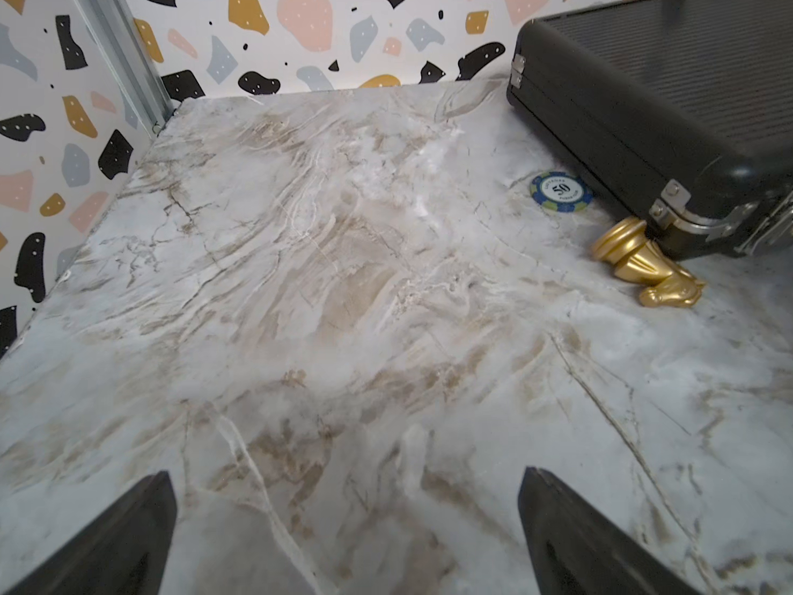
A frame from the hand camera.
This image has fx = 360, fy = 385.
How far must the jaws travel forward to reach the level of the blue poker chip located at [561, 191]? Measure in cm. about 20.4 cm
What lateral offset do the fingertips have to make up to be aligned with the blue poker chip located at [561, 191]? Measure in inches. 6.2 in to the right
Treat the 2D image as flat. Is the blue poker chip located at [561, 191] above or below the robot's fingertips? above
